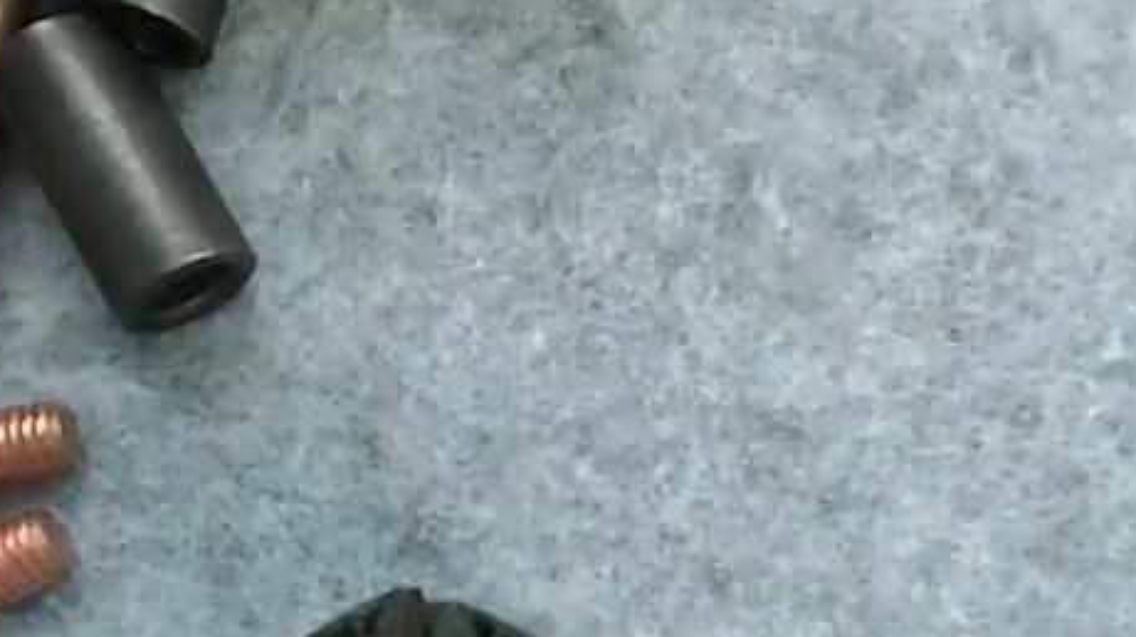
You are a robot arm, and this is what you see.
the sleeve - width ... 1.7cm
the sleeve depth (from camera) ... 13.3cm
